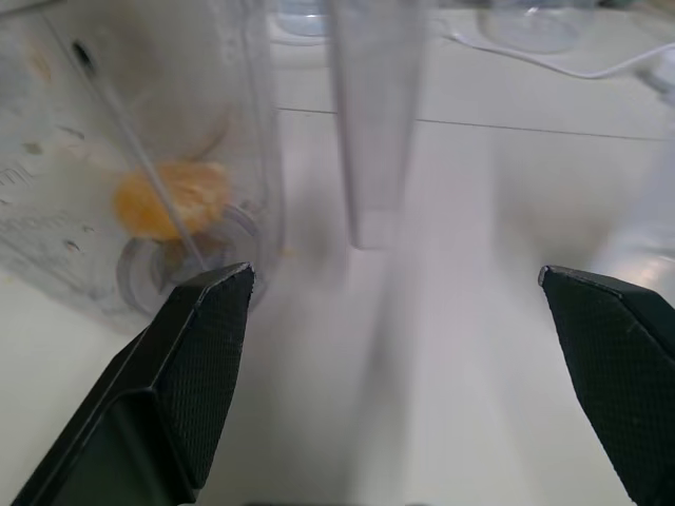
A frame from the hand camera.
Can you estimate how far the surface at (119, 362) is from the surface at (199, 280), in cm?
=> 2.4
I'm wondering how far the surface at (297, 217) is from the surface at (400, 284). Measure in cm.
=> 7.6
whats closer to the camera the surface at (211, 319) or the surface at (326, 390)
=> surface at (211, 319)
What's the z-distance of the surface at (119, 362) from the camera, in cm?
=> 6.1
